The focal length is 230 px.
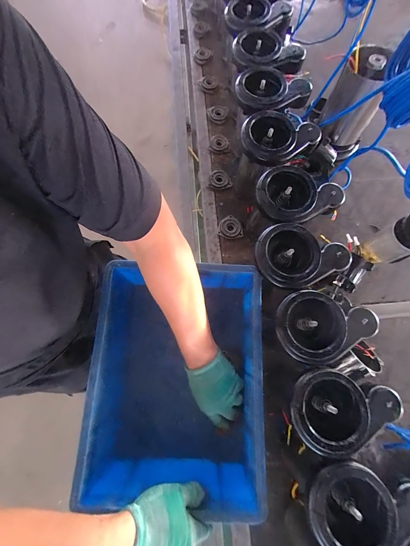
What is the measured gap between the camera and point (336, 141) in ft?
2.132

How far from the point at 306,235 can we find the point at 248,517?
45.9 cm

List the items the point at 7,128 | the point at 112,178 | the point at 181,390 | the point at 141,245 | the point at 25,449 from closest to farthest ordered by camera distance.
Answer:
the point at 7,128 → the point at 112,178 → the point at 141,245 → the point at 181,390 → the point at 25,449

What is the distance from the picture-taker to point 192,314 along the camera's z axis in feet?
1.199

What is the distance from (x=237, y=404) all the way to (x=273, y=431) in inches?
5.46

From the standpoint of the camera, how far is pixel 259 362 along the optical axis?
39.6 cm

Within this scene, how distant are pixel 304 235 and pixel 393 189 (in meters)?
0.417

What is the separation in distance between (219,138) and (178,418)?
0.754m

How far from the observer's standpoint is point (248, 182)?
0.631 metres

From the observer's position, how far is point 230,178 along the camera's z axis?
651 millimetres

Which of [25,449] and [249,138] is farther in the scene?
[25,449]

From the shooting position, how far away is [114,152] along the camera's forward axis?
235mm

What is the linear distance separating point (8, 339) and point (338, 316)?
18.81 inches

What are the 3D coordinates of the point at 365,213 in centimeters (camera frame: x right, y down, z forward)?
(43.9, -16.3, 63.7)

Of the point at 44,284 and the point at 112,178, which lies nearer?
the point at 112,178

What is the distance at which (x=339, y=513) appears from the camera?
352mm

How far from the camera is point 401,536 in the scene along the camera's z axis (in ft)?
1.023

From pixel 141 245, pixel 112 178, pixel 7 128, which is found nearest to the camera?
pixel 7 128

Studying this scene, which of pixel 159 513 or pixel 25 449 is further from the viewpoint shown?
pixel 25 449

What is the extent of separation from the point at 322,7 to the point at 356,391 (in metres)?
1.314

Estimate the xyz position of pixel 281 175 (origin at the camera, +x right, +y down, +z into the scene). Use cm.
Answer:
(15.1, -19.4, 46.2)

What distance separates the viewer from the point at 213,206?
649mm

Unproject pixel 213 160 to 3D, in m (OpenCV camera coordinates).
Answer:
(0.024, -0.328, 0.679)
